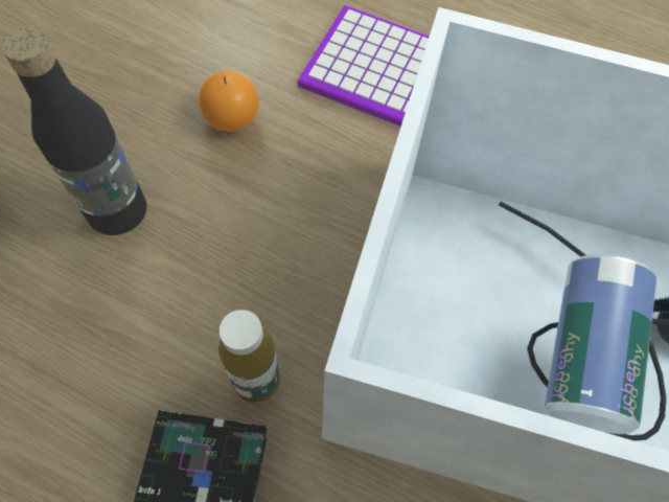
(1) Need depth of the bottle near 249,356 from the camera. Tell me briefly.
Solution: It's about 48.2 cm away.
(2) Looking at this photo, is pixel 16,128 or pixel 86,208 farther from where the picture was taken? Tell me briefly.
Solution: Pixel 16,128 is further.
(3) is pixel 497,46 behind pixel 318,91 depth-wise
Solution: No.
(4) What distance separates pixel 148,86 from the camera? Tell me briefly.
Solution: It's roughly 73.5 cm from the lens.
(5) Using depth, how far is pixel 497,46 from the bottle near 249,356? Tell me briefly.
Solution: Somewhere around 30.4 cm.
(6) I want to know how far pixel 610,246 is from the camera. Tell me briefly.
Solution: I'd estimate 65.8 cm.
